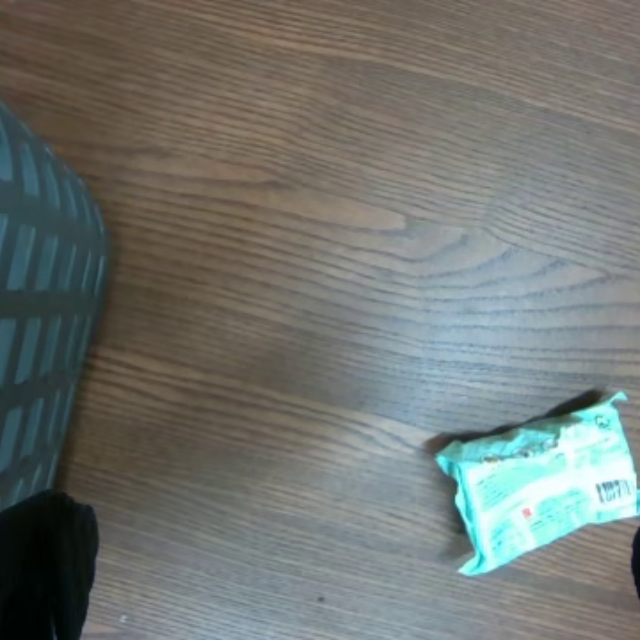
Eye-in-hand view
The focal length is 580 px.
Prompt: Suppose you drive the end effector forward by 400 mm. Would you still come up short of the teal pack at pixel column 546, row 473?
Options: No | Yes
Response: No

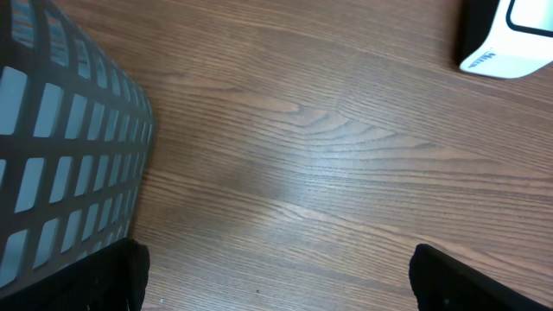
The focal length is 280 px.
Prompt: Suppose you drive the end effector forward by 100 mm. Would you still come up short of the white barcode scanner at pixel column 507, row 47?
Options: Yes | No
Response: Yes

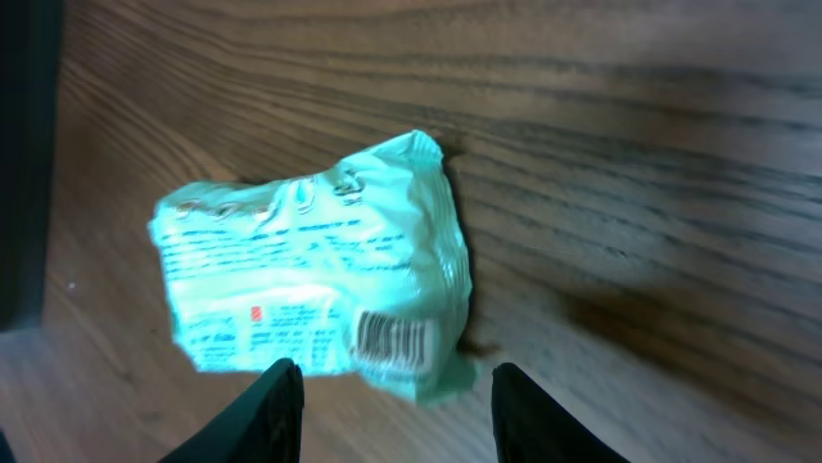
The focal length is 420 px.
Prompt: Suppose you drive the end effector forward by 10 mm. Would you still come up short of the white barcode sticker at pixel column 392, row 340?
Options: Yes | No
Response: Yes

